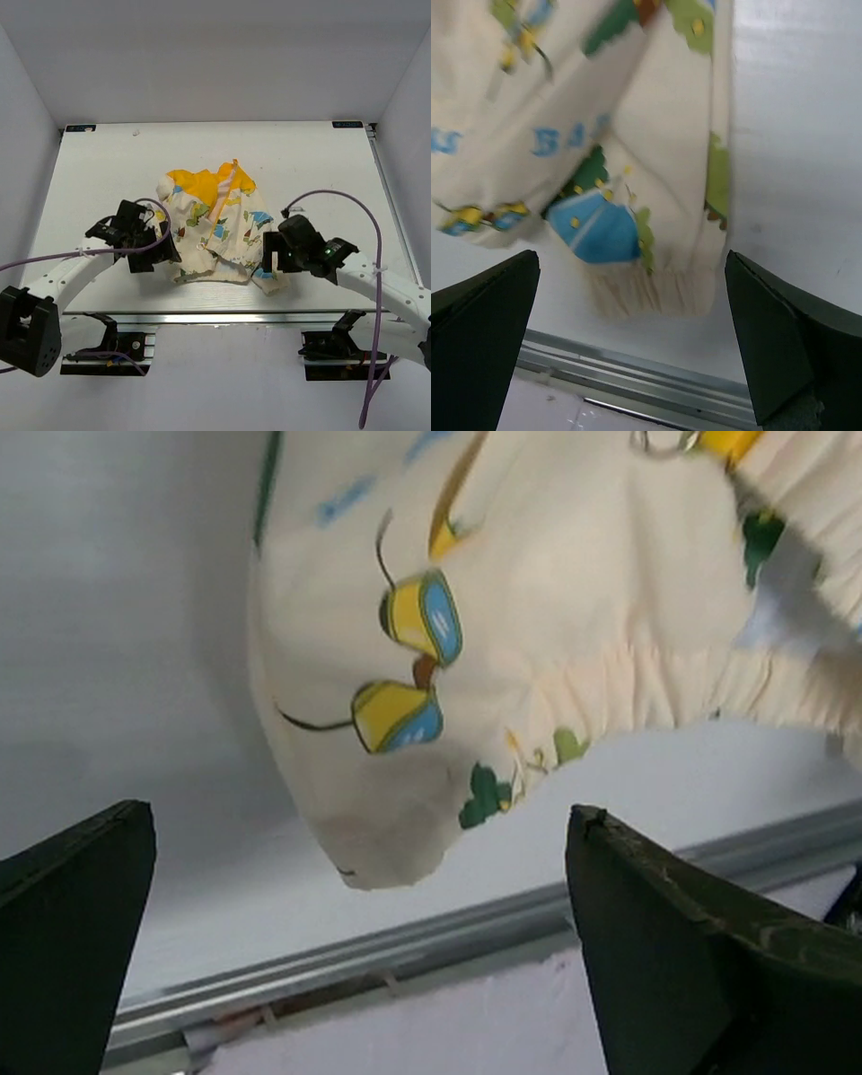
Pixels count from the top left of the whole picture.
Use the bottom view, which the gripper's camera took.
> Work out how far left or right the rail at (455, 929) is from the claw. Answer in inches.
1.3 right
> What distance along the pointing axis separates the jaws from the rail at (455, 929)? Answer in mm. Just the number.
44
